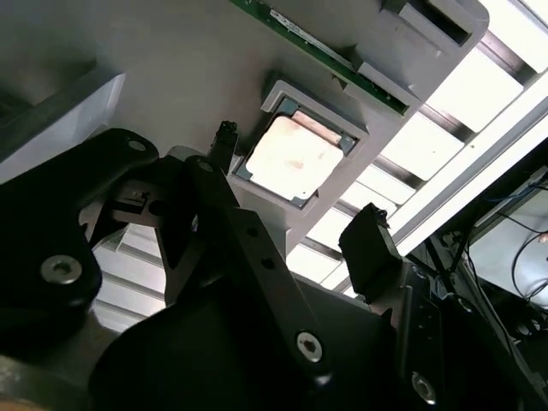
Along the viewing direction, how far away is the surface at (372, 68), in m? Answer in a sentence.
The surface at (372, 68) is at a depth of 0.146 m.
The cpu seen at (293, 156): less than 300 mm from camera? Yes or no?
Yes.
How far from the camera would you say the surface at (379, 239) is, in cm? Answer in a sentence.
The camera sees the surface at (379, 239) at a depth of 13.3 cm.
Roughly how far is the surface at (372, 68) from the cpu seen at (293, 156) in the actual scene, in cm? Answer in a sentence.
Measured point to point, the surface at (372, 68) and the cpu seen at (293, 156) are 5.9 cm apart.
